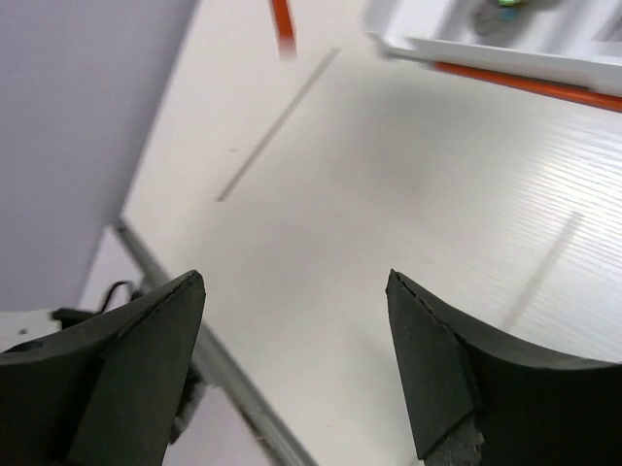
Question: How far do I shift left or right to line up with the red-orange chopstick at (551, 89)?
Answer: right 6.7 inches

Question: Is the white divided tray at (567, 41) left or right of the robot hand?
Answer: right

Question: What's the remaining forward stroke to the red-orange chopstick at (551, 89)?
Answer: 6.4 inches

Question: How far from the camera would you say the white divided tray is?
Answer: 9.8 inches

